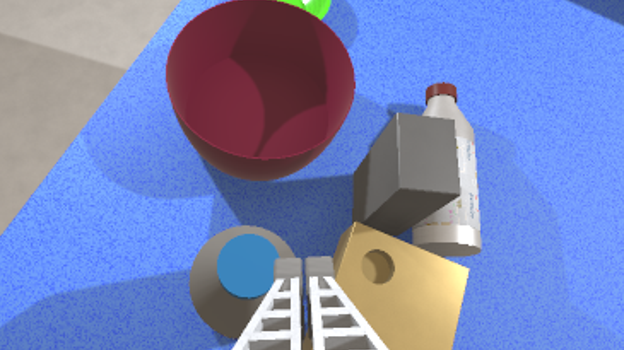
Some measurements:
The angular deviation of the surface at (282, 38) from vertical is 8 degrees.
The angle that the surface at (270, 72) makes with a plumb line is 90 degrees.
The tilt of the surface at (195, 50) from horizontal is 84 degrees.
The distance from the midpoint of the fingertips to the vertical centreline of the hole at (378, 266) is 0.093 metres.
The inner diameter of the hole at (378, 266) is 0.027 metres.
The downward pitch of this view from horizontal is 67 degrees.
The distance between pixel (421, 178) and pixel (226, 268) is 0.150 metres.
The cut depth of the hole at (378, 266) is 0.012 metres.
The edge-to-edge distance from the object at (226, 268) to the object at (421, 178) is 0.082 metres.
